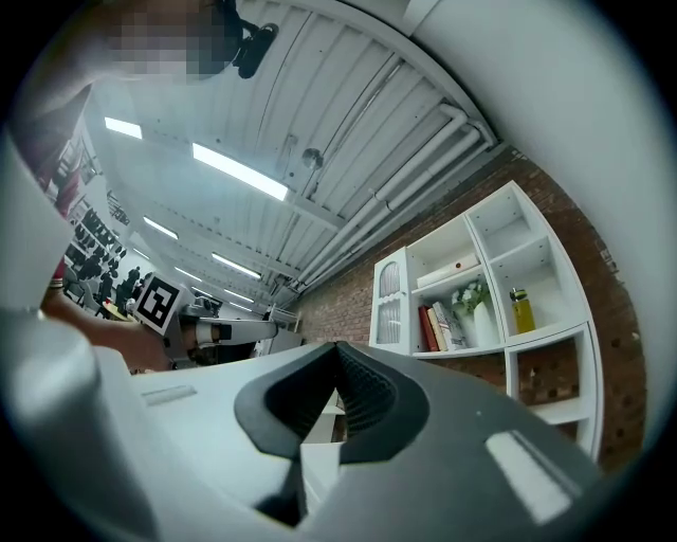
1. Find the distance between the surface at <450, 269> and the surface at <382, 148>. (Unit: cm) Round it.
Estimated: 133 cm.
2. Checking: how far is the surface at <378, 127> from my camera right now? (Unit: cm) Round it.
About 116 cm from the camera.
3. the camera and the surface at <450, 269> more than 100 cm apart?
No
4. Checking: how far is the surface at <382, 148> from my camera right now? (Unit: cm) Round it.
Looks like 131 cm.
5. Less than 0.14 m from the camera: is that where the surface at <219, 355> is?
No
